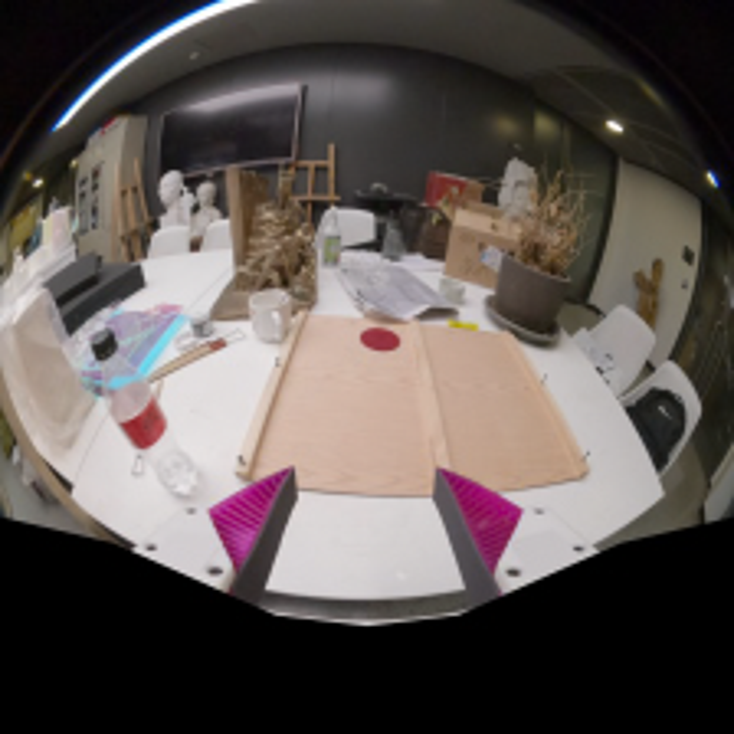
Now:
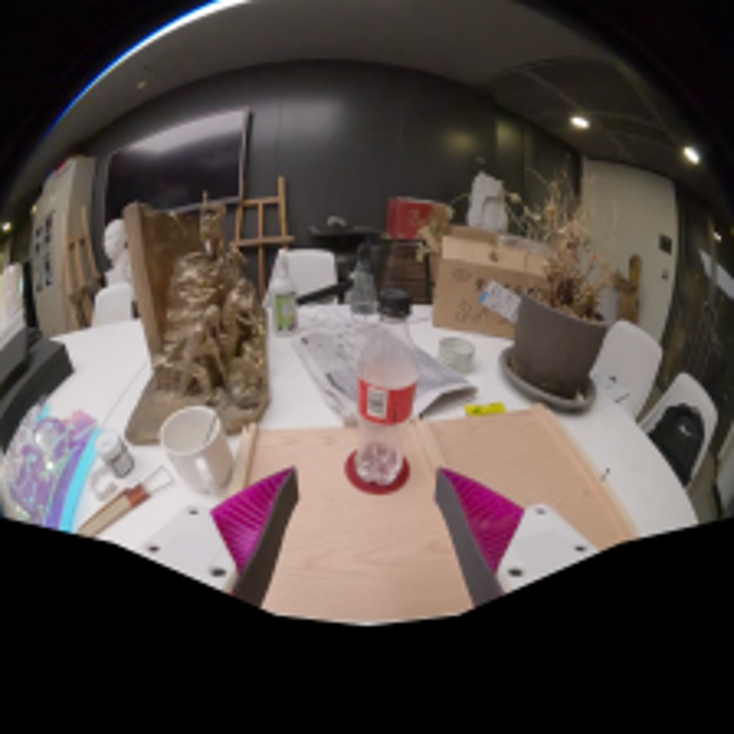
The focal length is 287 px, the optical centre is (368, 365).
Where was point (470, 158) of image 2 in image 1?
[508, 145]
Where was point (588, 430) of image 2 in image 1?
[544, 358]
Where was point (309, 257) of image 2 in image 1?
[353, 215]
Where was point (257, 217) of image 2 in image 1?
[307, 177]
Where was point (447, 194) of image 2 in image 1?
[486, 174]
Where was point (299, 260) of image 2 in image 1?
[344, 217]
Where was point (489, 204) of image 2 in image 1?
[519, 188]
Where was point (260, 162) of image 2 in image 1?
[313, 129]
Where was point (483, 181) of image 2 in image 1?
[515, 166]
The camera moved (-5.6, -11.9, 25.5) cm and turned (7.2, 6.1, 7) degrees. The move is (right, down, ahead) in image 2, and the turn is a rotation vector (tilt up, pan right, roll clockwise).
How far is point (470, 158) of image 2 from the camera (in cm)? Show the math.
In image 1: (508, 145)
Lens distortion: too large to triangulate
Estimated depth ≈ 198.5 cm
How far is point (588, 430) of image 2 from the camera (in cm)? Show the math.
In image 1: (544, 358)
Lens distortion: too large to triangulate
Estimated depth ≈ 43.9 cm
